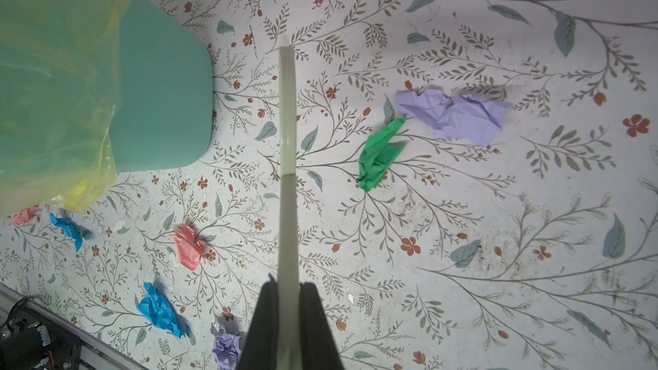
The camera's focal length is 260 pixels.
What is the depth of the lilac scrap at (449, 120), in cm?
24.7
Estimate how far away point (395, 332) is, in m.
0.278
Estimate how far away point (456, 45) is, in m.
0.272
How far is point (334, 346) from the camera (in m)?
0.067
